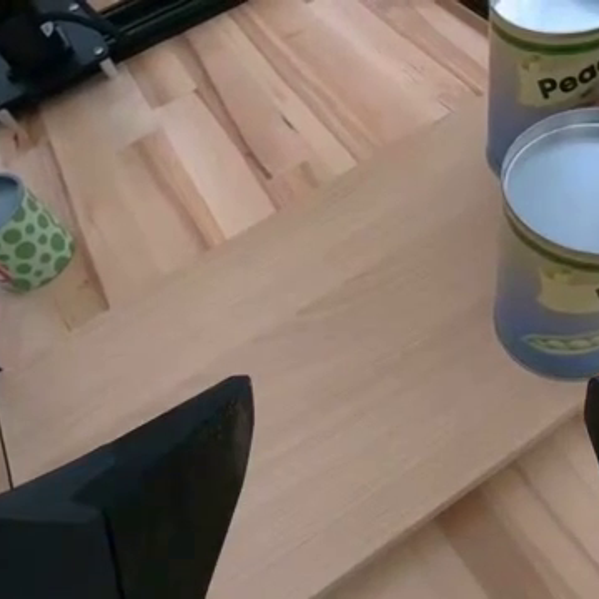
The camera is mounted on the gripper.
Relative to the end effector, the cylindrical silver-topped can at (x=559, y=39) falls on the right.
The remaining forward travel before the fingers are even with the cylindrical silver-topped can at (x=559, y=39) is 6 inches.
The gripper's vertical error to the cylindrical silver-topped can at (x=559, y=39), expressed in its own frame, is 3 inches up.
